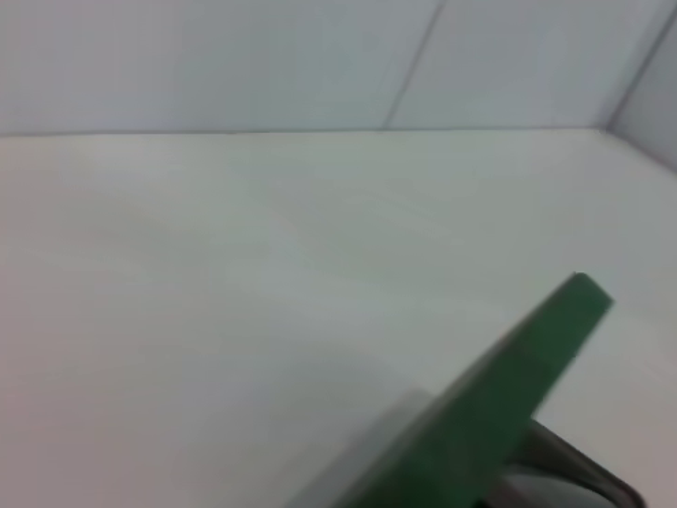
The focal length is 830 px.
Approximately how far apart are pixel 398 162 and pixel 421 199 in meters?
0.045

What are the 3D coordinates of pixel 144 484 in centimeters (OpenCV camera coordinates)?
(-5.6, 6.6, 24.3)

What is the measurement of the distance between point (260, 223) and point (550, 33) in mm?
352

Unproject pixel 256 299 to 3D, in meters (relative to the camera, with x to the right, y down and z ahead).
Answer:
(-0.034, 0.019, 0.345)

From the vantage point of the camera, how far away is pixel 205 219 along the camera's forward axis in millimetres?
382

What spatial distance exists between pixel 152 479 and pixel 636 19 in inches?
25.51

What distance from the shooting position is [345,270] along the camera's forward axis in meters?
0.394

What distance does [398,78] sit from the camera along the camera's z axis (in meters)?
0.538

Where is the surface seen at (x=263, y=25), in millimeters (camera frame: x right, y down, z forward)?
(-39, -118, 430)

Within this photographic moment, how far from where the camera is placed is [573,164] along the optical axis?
69.1cm

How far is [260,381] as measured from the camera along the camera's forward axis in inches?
11.87

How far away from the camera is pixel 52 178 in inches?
14.17

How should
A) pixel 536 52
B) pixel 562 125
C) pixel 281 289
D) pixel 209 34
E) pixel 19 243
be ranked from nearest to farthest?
1. pixel 19 243
2. pixel 281 289
3. pixel 209 34
4. pixel 536 52
5. pixel 562 125

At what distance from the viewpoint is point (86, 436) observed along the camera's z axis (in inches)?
9.82

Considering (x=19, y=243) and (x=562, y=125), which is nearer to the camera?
(x=19, y=243)

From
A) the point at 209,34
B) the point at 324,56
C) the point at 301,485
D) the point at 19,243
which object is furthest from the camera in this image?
the point at 324,56

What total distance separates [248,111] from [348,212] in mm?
81

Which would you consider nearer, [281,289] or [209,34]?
[281,289]

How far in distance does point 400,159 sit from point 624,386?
206 mm

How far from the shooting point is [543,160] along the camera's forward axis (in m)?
0.663

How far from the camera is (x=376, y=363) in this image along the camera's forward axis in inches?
13.41

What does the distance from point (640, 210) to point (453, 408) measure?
530 mm

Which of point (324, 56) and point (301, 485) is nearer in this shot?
point (301, 485)
